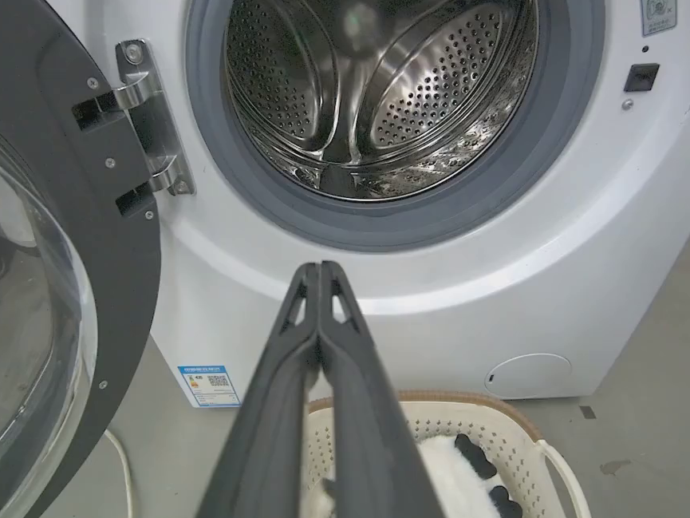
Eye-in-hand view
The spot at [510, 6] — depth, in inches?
23.9 in or so.
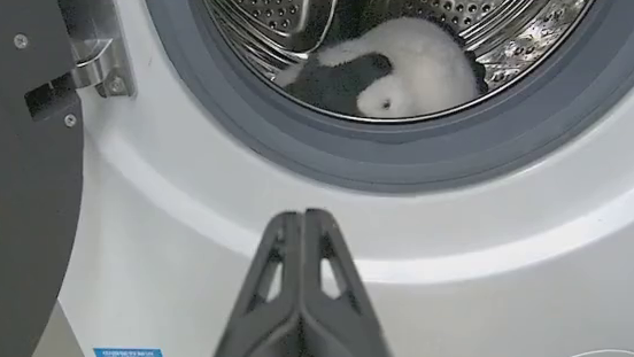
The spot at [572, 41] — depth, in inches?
16.6 in or so.
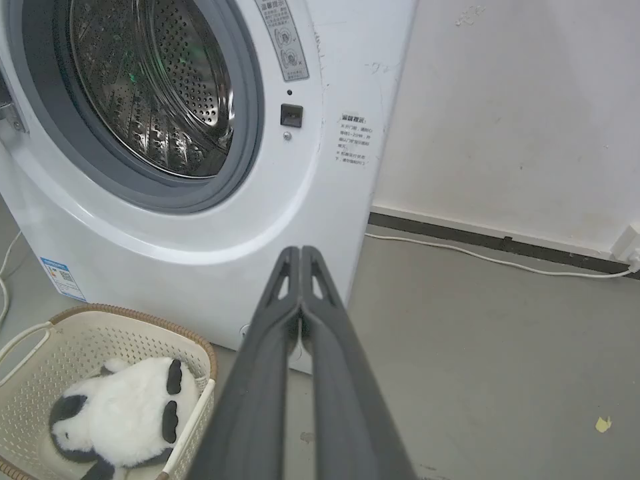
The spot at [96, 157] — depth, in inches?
17.8 in or so.
